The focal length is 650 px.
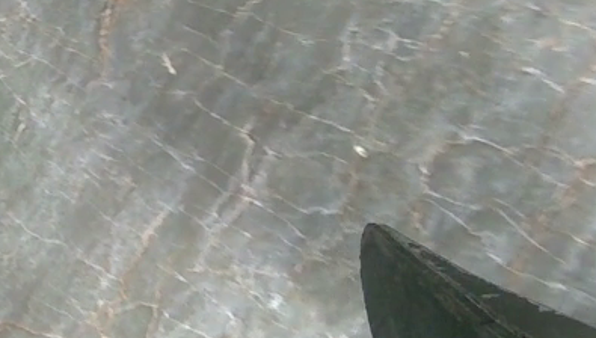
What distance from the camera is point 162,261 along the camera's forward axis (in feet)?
0.794

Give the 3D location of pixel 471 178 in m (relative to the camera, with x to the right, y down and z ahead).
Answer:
(0.053, 0.003, 0.217)

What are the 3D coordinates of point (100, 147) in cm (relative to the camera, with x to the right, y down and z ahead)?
(-7.5, -0.8, 23.8)

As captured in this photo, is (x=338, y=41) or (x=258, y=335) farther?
(x=258, y=335)

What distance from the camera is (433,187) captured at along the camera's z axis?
0.219 metres

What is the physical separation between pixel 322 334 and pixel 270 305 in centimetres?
2.0

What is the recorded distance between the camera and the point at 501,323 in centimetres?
9.5

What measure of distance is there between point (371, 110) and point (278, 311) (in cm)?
7.8

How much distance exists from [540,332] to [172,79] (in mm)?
164

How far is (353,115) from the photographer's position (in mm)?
219

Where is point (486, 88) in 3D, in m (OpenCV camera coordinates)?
(0.056, -0.025, 0.211)

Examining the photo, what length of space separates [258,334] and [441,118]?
0.099m

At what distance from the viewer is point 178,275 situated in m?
0.242

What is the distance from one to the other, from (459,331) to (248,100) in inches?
5.41

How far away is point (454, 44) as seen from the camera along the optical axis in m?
0.210

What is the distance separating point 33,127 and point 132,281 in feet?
0.234

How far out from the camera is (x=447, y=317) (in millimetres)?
107

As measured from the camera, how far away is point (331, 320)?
0.234 m

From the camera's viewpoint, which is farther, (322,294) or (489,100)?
(322,294)

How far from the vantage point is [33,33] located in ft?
0.772

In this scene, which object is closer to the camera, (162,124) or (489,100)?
(489,100)
